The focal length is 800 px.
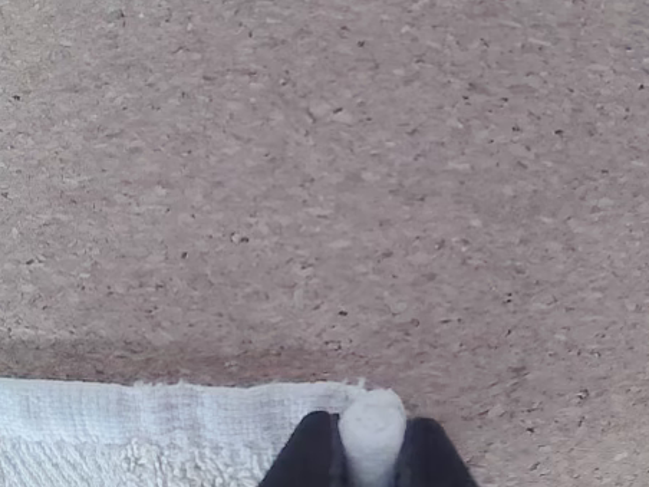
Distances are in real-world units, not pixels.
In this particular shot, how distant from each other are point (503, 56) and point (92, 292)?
0.215 ft

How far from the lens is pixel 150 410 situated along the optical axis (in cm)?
10.4

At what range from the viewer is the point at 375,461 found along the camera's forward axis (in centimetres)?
10.0

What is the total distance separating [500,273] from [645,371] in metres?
0.026

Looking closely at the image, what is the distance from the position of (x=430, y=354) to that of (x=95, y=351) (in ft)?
0.154

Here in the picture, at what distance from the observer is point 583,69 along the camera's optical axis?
4.03 inches

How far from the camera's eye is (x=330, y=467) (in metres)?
0.075

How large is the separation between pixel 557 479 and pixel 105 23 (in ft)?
0.302

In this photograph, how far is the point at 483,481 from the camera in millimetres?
105

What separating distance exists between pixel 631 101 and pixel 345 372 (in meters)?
0.055

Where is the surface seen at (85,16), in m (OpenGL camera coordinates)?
(-0.035, 0.033, -0.106)

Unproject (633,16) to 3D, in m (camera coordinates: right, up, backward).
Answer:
(0.044, 0.033, -0.102)

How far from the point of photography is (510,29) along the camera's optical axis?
0.103 meters

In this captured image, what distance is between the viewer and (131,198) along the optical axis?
0.106m

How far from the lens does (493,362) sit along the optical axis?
105 mm

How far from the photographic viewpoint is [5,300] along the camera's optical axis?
10.8 centimetres

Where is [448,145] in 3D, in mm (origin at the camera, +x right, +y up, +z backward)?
(16, 13, -104)
